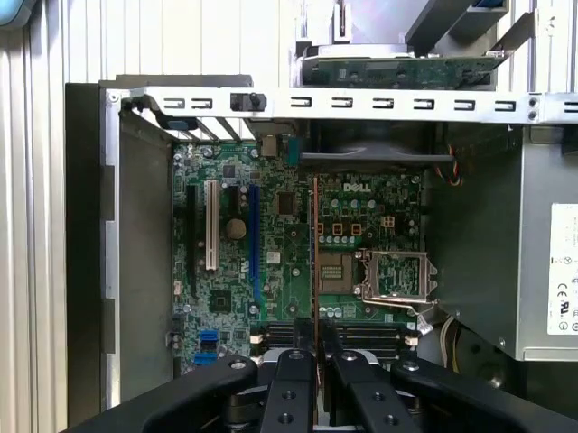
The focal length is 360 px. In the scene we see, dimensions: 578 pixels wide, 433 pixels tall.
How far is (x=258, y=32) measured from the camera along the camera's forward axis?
35.6cm

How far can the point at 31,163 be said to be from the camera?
363 millimetres

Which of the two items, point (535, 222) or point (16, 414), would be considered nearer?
point (535, 222)

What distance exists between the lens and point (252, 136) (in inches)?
13.68

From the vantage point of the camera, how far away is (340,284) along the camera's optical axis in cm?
35.1

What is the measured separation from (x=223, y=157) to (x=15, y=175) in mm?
218

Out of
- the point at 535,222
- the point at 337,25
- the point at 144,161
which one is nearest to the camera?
the point at 535,222

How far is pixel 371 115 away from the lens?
192 mm

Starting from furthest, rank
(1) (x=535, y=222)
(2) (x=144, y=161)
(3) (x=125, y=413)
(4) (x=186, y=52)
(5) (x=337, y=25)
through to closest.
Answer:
(4) (x=186, y=52)
(5) (x=337, y=25)
(2) (x=144, y=161)
(1) (x=535, y=222)
(3) (x=125, y=413)

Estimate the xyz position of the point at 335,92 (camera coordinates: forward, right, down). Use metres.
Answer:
(0.191, 0.025, -0.069)

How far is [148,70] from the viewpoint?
359 millimetres

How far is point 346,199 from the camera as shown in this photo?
1.150 feet

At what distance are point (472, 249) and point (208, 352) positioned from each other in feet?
0.862

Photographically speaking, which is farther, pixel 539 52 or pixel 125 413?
pixel 539 52

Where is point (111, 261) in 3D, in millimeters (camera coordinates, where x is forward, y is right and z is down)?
(204, -102, 23)

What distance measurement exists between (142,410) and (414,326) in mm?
318

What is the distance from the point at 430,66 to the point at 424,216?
14.1cm

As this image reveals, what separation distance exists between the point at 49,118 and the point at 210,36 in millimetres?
186

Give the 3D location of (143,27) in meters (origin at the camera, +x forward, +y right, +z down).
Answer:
(0.357, -0.148, -0.195)

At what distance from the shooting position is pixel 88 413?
20.2cm

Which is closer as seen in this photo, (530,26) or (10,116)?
(530,26)

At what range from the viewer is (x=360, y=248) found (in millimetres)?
347
